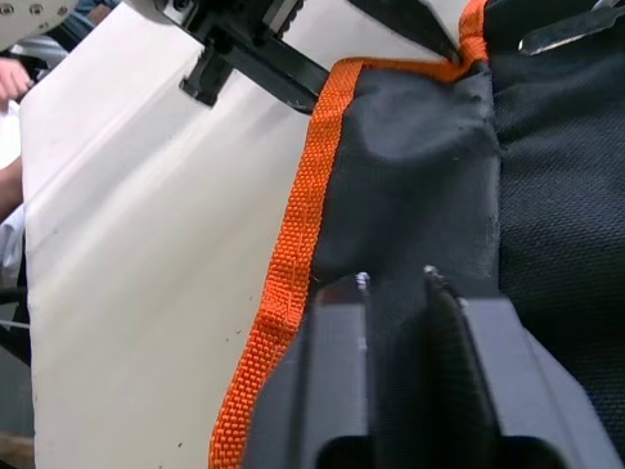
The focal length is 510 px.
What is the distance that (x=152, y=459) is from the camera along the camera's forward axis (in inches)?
6.03

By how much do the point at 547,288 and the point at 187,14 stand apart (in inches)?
5.73

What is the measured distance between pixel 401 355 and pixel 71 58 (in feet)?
2.03

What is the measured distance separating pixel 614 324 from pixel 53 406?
0.20 meters

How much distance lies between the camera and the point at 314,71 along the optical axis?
17.5cm

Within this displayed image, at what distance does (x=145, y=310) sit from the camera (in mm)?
200

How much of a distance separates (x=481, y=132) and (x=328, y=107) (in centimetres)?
4.2

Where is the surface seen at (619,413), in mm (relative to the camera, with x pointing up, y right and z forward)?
(-30, 51, 79)

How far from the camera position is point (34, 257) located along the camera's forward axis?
291 mm

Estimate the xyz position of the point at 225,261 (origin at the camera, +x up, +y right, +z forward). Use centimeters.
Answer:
(-1.0, -3.2, 18.8)

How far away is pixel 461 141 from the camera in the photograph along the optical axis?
0.12 m

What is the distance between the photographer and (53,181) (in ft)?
1.15

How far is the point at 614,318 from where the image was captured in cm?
8.6

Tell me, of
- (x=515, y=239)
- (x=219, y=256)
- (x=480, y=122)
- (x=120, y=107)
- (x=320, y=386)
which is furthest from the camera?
(x=120, y=107)

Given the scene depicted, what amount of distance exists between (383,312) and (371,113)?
0.06m

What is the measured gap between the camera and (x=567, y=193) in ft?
0.35

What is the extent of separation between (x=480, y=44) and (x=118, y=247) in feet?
0.59

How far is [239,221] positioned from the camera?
0.648ft

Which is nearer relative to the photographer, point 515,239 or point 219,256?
point 515,239

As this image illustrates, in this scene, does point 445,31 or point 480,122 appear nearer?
point 480,122

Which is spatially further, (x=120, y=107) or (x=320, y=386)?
(x=120, y=107)

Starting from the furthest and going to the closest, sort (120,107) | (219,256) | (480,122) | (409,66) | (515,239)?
1. (120,107)
2. (219,256)
3. (409,66)
4. (480,122)
5. (515,239)

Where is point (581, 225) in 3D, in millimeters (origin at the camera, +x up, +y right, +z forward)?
(2, 55, 99)
